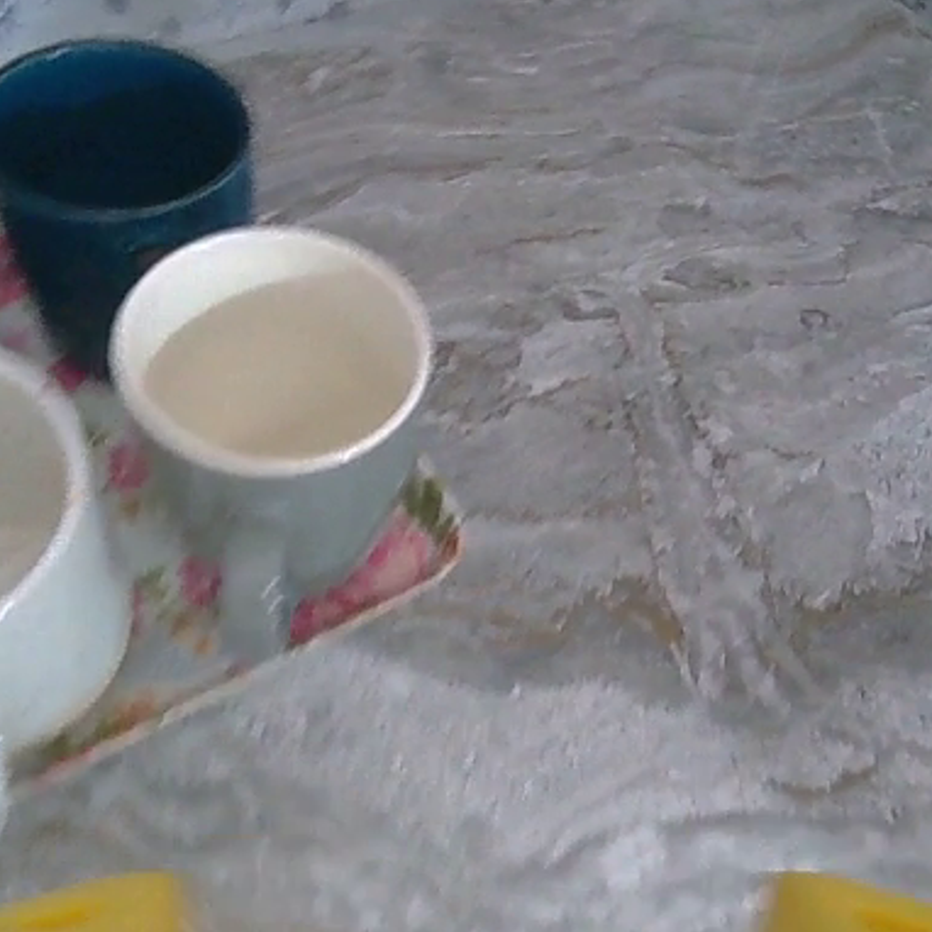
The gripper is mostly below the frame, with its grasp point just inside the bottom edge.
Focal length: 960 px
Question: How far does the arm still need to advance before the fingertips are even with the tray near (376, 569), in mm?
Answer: 232

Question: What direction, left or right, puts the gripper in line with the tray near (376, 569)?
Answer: left

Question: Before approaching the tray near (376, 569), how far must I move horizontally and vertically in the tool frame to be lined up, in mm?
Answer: left 32, down 73

